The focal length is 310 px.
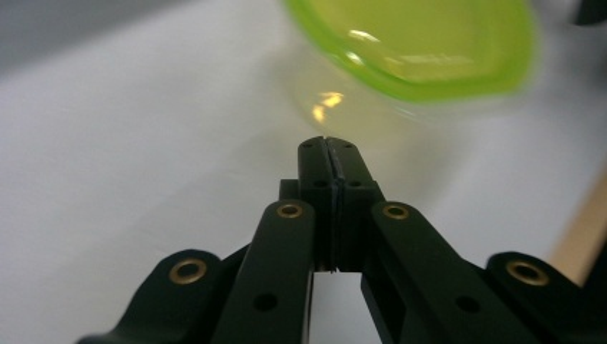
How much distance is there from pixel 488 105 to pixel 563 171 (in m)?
0.06

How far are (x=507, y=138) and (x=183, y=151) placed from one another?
18.3cm

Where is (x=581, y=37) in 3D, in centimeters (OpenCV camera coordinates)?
(22.1, -10.7, 24.6)

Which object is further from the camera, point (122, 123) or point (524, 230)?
point (524, 230)

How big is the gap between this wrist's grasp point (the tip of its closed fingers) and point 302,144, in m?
0.02

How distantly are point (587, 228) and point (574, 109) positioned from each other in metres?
0.09

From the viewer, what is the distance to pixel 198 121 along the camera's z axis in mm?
144

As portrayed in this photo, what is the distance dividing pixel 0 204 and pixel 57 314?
47 millimetres

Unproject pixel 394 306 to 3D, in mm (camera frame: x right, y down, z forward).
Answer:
(21, 31, 71)

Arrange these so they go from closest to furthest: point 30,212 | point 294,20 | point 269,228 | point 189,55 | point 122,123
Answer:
point 269,228, point 30,212, point 122,123, point 189,55, point 294,20

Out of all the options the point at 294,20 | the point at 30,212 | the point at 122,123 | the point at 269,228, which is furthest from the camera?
the point at 294,20

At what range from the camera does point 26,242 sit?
110 millimetres

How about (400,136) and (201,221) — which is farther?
(400,136)

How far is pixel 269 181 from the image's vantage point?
5.52 inches

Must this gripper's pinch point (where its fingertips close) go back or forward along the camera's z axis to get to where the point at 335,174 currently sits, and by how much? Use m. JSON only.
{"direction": "back", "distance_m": 0.019}

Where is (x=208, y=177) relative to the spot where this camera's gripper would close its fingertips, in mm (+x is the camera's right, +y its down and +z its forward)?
(-51, 0, 23)

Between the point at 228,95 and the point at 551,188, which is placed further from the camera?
the point at 551,188

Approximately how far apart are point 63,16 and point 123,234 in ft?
0.38

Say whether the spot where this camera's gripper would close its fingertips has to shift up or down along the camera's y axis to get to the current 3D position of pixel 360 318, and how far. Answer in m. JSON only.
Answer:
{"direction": "down", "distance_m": 0.057}

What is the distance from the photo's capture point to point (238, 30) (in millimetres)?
171

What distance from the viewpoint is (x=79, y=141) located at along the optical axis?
128mm

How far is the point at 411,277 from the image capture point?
2.26 inches

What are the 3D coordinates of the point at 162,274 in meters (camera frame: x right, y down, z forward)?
(-0.027, 0.020, 0.060)

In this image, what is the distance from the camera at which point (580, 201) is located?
7.06 inches

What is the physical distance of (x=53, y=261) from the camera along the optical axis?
110 millimetres

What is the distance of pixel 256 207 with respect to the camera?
134 millimetres

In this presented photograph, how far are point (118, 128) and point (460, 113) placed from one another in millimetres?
182
